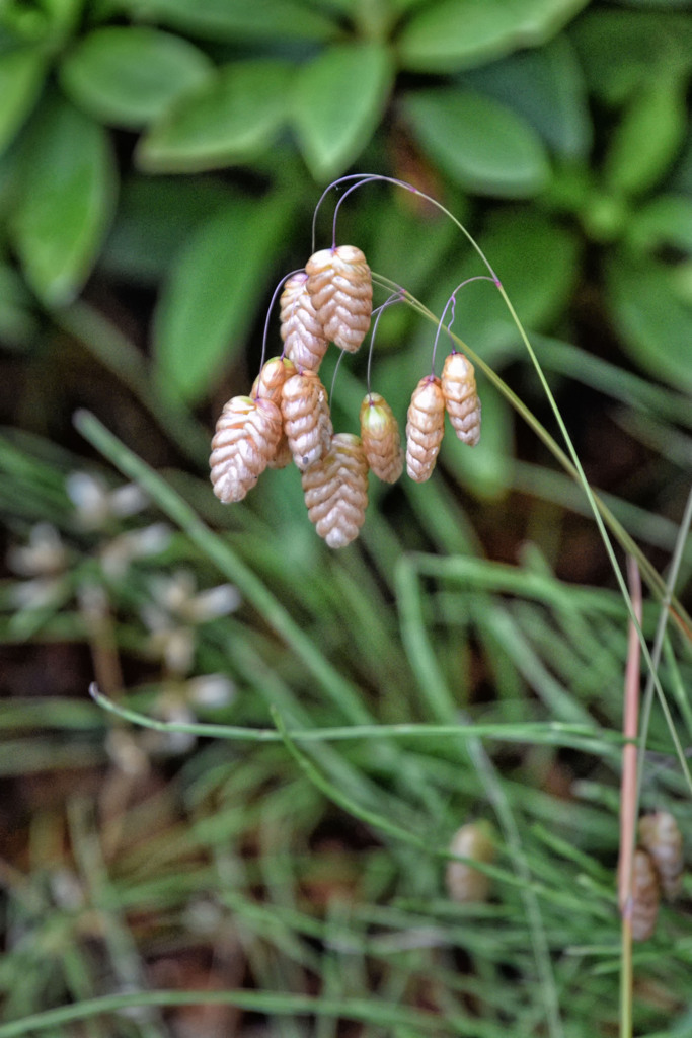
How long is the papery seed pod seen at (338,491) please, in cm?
1.5 centimeters

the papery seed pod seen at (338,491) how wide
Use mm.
9 millimeters

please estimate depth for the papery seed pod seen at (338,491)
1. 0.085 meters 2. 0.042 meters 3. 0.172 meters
3

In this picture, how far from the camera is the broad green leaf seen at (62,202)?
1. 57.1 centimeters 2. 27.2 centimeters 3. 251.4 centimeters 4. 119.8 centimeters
2

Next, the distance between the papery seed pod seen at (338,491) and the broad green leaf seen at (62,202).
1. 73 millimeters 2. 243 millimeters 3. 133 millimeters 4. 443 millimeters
3

